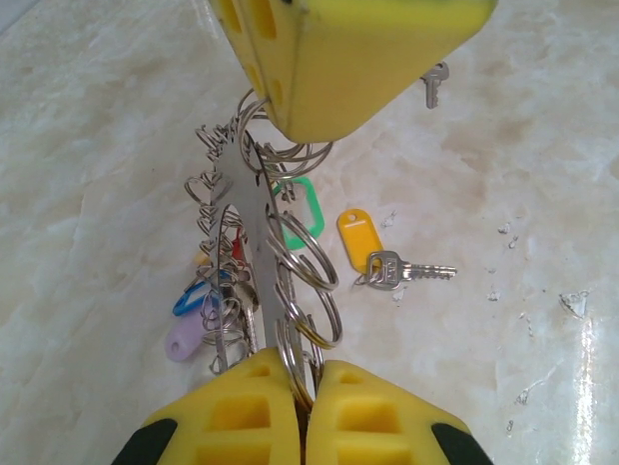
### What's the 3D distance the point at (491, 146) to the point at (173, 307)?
24.6 centimeters

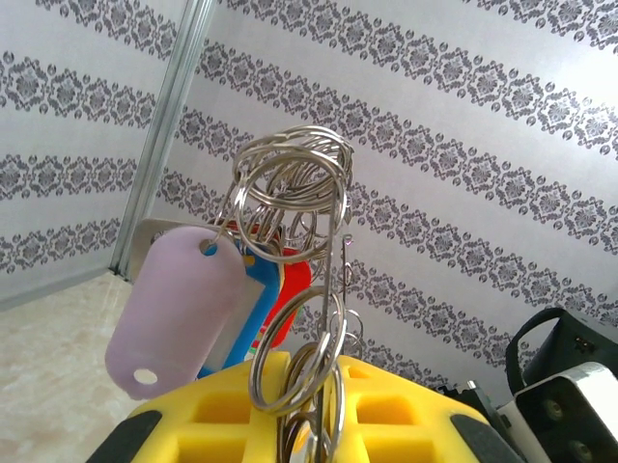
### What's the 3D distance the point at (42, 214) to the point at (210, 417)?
68.7 centimeters

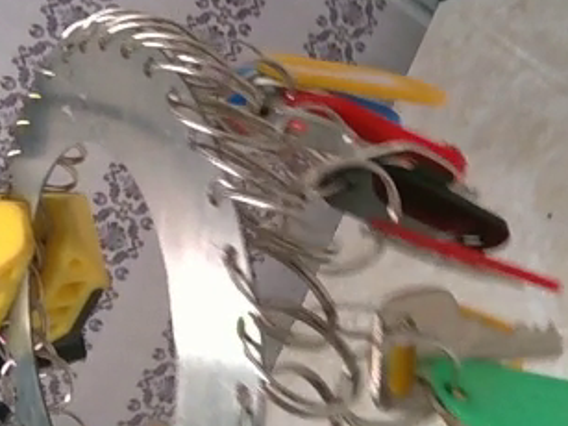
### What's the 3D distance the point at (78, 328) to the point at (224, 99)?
13.9 centimeters

